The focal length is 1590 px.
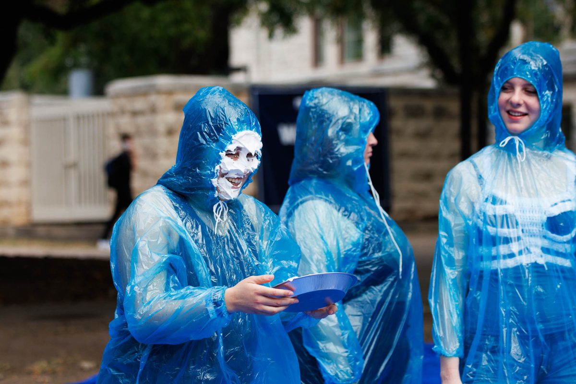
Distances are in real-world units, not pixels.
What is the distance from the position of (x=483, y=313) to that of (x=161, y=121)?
57.7ft

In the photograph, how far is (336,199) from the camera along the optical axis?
22.8 ft

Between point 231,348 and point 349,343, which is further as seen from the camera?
point 349,343

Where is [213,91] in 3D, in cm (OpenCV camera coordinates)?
(-24, -33, 521)

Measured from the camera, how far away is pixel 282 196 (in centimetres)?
2178

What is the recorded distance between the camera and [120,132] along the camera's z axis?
2481cm

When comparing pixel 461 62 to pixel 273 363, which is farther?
pixel 461 62

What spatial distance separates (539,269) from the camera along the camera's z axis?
217 inches

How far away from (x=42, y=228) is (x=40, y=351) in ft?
52.8

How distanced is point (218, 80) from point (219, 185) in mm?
18793

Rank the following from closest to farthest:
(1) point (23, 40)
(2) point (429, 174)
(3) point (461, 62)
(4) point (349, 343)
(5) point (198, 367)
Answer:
(5) point (198, 367) < (4) point (349, 343) < (3) point (461, 62) < (2) point (429, 174) < (1) point (23, 40)

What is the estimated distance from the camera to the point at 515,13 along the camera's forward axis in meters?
29.3

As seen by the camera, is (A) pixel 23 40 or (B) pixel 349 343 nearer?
(B) pixel 349 343

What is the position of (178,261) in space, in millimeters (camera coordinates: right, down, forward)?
(-326, 207, 4742)

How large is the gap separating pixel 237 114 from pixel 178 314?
0.84m

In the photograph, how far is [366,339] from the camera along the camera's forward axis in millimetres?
6862

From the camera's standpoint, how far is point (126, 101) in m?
24.4

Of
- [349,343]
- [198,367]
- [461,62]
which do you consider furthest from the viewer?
[461,62]

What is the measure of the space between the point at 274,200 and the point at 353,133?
1434 cm

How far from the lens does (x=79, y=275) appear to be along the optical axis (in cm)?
1814

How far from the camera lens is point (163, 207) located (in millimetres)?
4910

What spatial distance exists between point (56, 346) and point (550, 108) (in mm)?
7343

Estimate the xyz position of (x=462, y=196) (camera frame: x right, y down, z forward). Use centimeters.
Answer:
(63, 2, 570)
